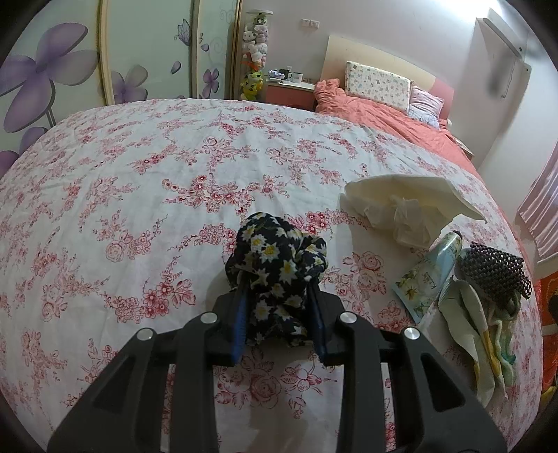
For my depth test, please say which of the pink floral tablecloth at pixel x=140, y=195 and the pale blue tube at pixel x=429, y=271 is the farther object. The pink floral tablecloth
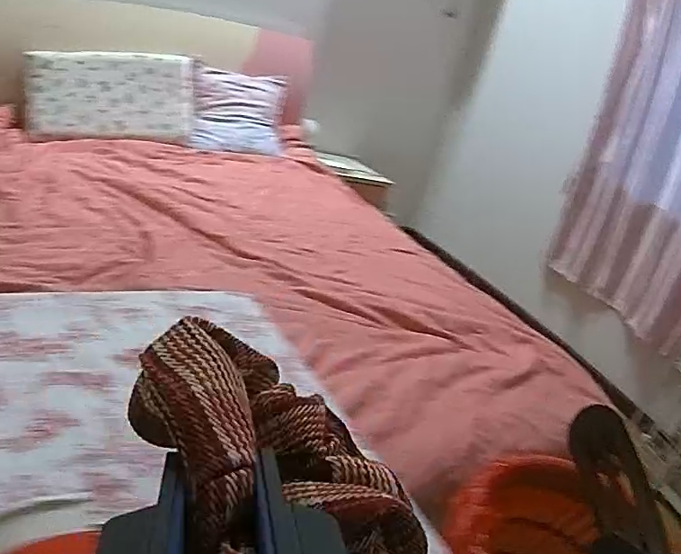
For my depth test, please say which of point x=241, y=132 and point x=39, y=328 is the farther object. Point x=241, y=132
